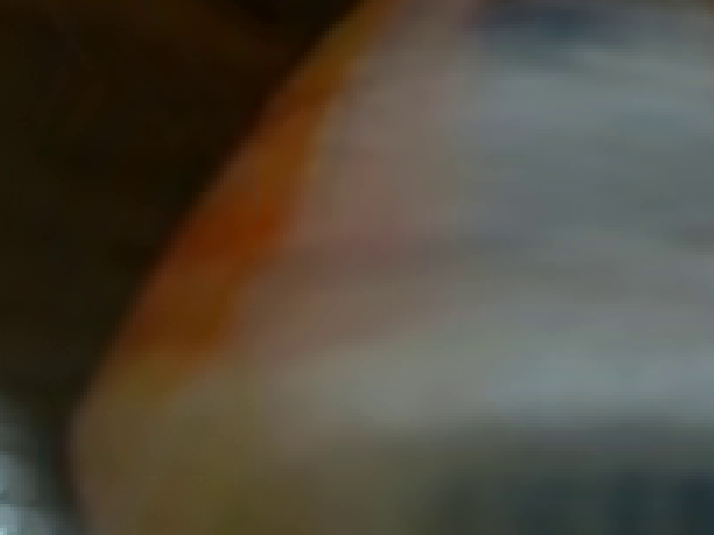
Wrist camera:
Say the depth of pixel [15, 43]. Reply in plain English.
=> From the look of it, pixel [15, 43] is 7.2 centimetres from the camera.
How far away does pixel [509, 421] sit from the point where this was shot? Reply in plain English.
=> Along the camera's viewing axis, pixel [509, 421] is 6.6 centimetres out.
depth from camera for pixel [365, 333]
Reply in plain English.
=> The distance between the camera and pixel [365, 333] comes out to 6.9 centimetres.
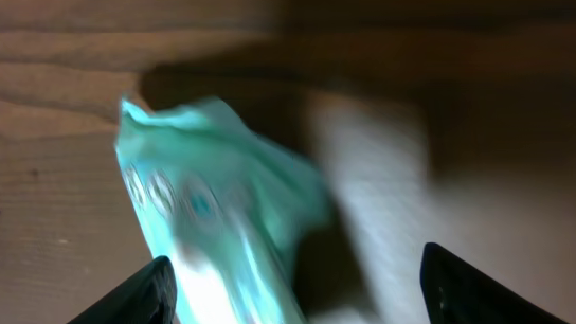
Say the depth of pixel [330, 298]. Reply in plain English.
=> From the look of it, pixel [330, 298] is 13.3 centimetres from the camera.
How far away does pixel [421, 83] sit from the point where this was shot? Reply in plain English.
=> Along the camera's viewing axis, pixel [421, 83] is 9.8 centimetres out.
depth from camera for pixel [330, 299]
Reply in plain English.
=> The distance between the camera and pixel [330, 299] comes out to 13.3 centimetres.
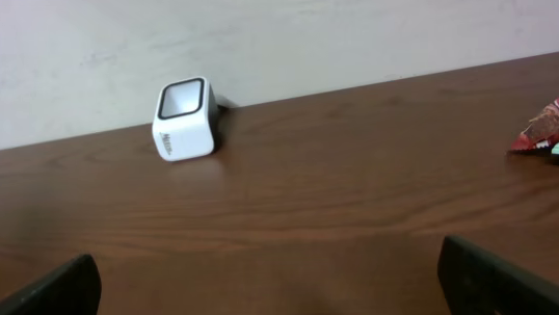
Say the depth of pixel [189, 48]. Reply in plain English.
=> From the look of it, pixel [189, 48] is 55.8 centimetres from the camera.
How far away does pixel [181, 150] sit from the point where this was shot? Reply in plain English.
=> Along the camera's viewing axis, pixel [181, 150] is 48.0 centimetres out.
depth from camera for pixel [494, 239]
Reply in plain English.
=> The distance between the camera and pixel [494, 239] comes out to 28.5 centimetres.
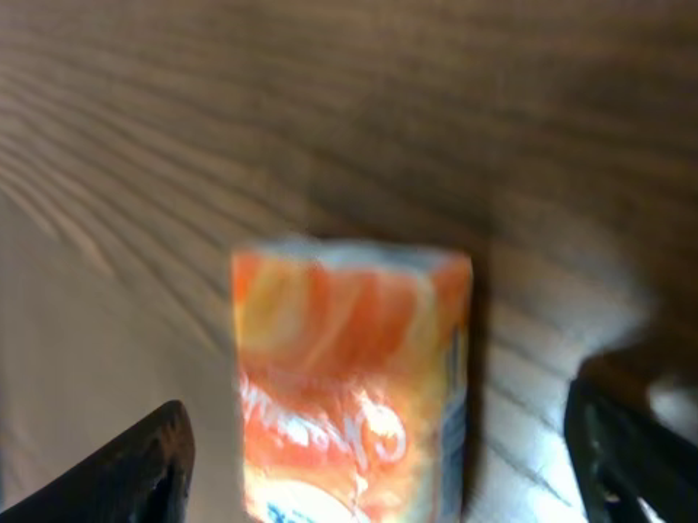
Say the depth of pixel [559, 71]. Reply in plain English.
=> From the look of it, pixel [559, 71] is 8.3 centimetres from the camera.
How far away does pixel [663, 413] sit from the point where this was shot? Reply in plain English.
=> Along the camera's viewing axis, pixel [663, 413] is 8.2 centimetres out.
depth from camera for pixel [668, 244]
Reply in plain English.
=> The distance between the camera and pixel [668, 244] comes out to 7.7 centimetres.
